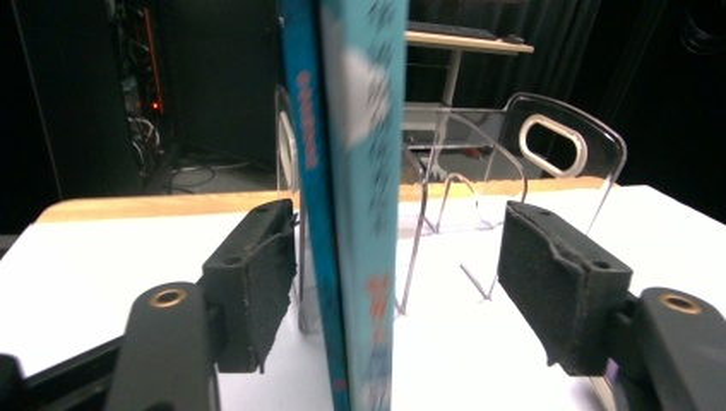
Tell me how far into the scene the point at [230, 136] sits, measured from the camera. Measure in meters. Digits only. 1.735
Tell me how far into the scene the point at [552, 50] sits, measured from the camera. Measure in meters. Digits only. 2.289
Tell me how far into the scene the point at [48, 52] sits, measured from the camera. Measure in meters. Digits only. 1.030
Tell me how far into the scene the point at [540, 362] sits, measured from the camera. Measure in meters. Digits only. 0.269
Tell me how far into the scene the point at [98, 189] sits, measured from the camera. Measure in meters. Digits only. 1.332
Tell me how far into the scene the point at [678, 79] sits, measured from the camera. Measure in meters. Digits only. 1.275
